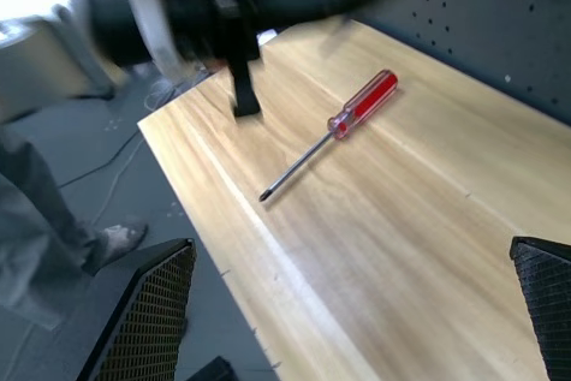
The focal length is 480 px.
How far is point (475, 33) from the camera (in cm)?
41.0
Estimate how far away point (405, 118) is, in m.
0.438
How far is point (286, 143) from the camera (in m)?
0.472
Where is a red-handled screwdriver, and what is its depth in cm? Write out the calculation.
Position in the image: (381, 85)
Edge pixels: (260, 200), (395, 75)
Size in the image = √((395 - 260)² + (200 - 75)²) = 184 px
Real size ≈ 17.7 cm
Distance = focal length · real size / size in the image = 480 · 17.7 / 184 = 46.2 cm
